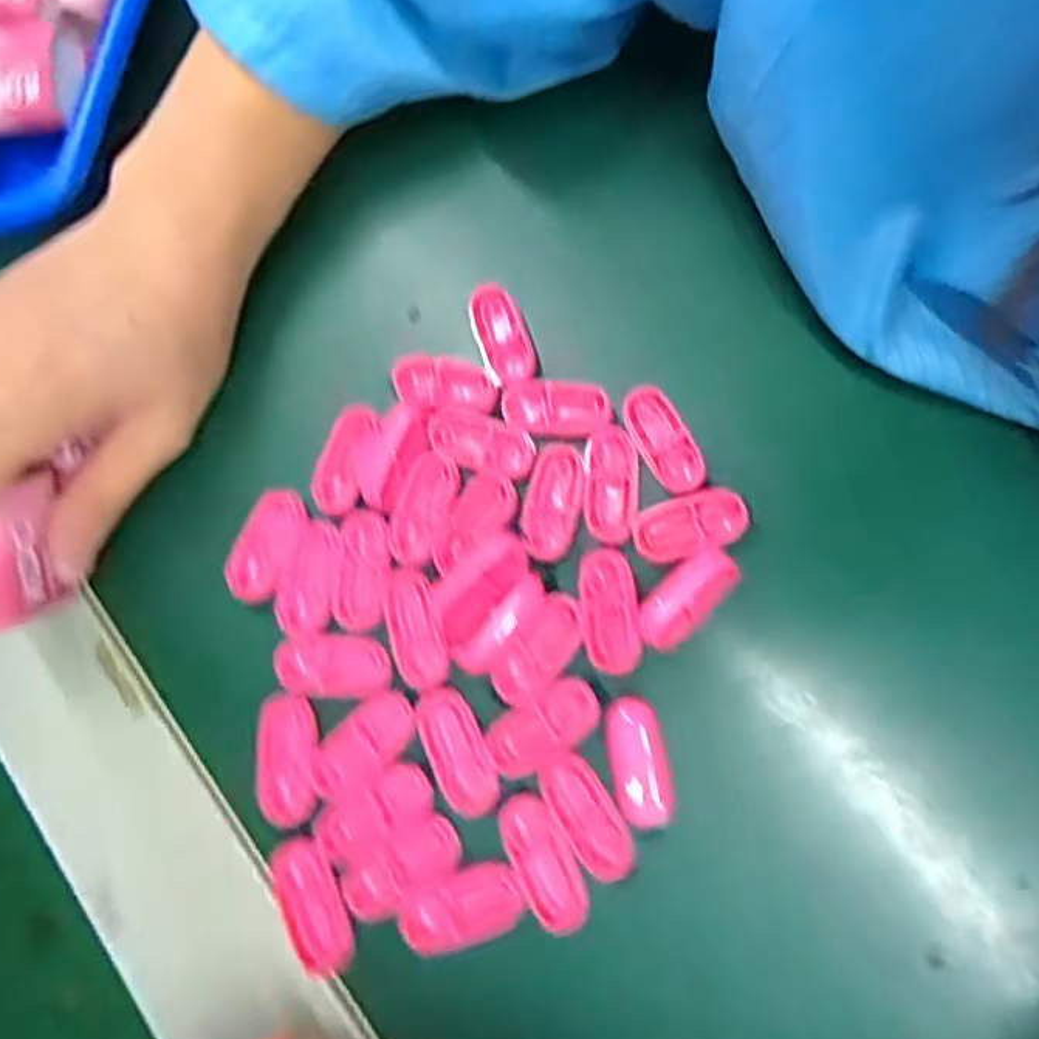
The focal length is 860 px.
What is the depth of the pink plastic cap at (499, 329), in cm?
27.9
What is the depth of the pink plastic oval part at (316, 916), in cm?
24.3
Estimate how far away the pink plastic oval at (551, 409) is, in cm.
27.0
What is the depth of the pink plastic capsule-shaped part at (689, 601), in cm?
24.6
